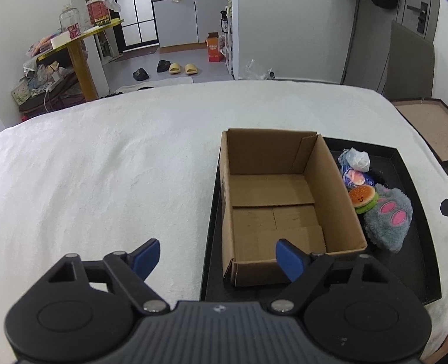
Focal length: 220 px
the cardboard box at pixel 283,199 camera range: 13.5 inches
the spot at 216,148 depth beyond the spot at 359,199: 5.9 inches
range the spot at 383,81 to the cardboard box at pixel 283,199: 54.2 inches
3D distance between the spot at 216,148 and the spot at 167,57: 88.0 inches
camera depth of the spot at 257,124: 20.0 inches
